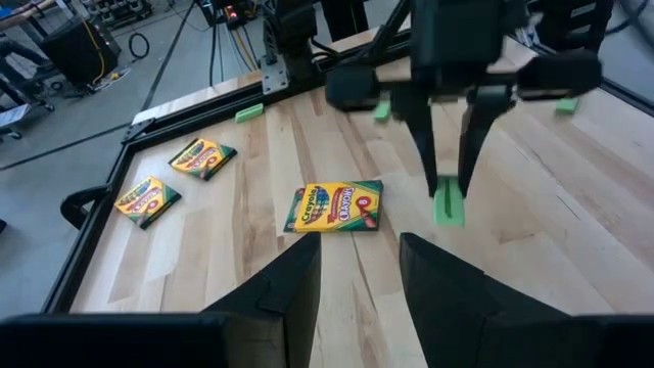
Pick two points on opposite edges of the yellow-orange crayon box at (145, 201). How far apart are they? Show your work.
Actual size ≈ 7.1 cm
Edges: (128, 217), (165, 184)
Size in pixels = √((165 − 128)² + (217 − 184)²) = 50 px
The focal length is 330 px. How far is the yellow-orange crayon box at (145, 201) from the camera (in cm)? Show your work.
Distance from the camera = focal length × actual size ÷ size in pixels = 330 × 7.1 ÷ 50 = 46.9 cm
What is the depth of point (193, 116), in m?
0.667
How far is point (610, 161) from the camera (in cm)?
34.4
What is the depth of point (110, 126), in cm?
294.8
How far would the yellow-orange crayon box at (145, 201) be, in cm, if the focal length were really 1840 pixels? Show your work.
Distance from the camera = focal length × actual size ÷ size in pixels = 1840 × 7.1 ÷ 50 = 261.3 cm
